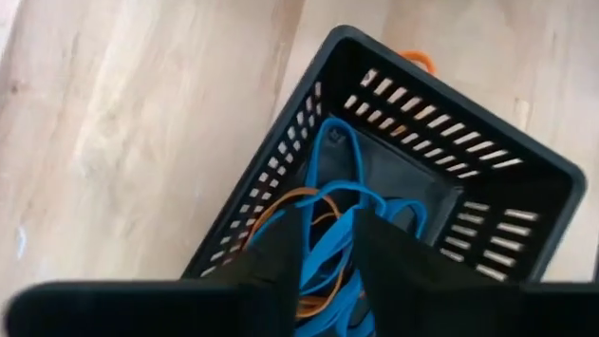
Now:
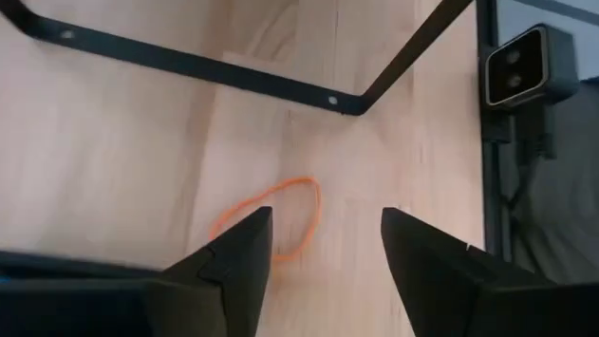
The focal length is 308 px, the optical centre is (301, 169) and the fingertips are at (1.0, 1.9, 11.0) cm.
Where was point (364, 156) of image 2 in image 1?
[482, 36]
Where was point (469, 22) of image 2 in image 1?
out of view
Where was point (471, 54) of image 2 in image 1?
out of view
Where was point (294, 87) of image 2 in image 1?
out of view
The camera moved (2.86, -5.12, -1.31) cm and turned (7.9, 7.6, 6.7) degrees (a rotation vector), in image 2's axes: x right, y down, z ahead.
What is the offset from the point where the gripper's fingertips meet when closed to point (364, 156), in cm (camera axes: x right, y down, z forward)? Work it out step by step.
Match in image 1: (482, 36)
Lens distortion: small
Without the rotation = (482, 36) rotated by (-7.9, -7.6, -6.7) degrees = (411, 75)
Disparity in y = 75 - 156 = -81 px
Pixels from centre = 75 - 169 = -94 px
Depth = (focal length * move down - pixels from centre * move ahead) / disparity = (308 * (-5.12) - (-94) * (-1.31)) / (-81) = (-1576.96 - 123.14) / (-81) = -1700.1 / (-81) = 21.0 cm
Right of the camera = (x - centre x) * depth / focal length = (364 - 301) * 21.0 / 308 = 4.3 cm
Down from the camera = (y - centre y) * depth / focal length = (156 - 169) * 21.0 / 308 = -0.9 cm
Offset = (right, down, depth) - fingertips = (4.3, -0.9, 21.0) - (1.0, 1.9, 11.0) = (3.3, -2.8, 10.0) cm
Is that point where the fingertips would close? no
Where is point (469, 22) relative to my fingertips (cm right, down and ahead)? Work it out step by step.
Match in image 1: out of view, so can't triangulate
Depth ≈ 24.7 cm
Right of the camera ≈ 13.6 cm
Down from the camera ≈ -12.0 cm
Offset = (right, down, depth) - fingertips = (13.6, -12.0, 24.7) - (1.0, 1.9, 11.0) = (12.6, -13.9, 13.7) cm
Is that point where the fingertips would close? no
